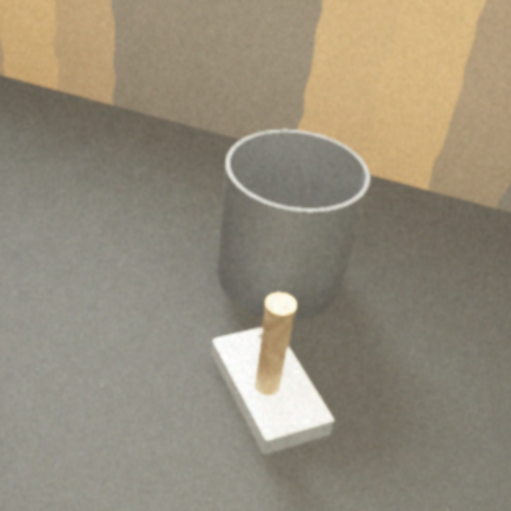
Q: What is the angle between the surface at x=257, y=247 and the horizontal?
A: About 89 deg
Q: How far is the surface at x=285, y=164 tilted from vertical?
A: About 0 deg
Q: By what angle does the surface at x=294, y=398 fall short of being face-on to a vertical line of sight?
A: About 0 deg
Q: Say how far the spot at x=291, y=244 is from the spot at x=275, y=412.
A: About 11 centimetres
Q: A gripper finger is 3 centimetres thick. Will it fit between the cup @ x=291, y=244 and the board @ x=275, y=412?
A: Nope
